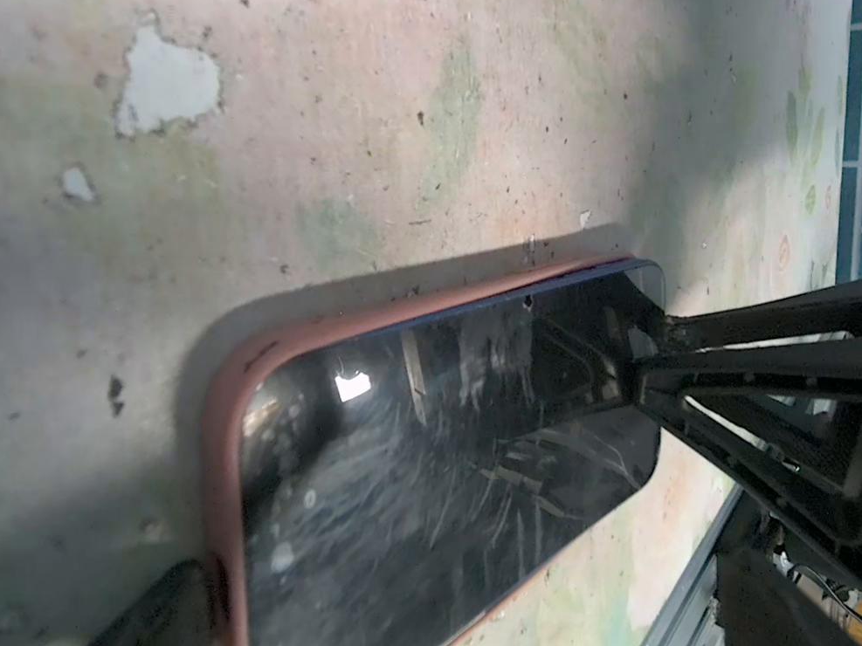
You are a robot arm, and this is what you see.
1. Looking at this photo, what's the depth of the phone at <430, 435>?
0.124 m
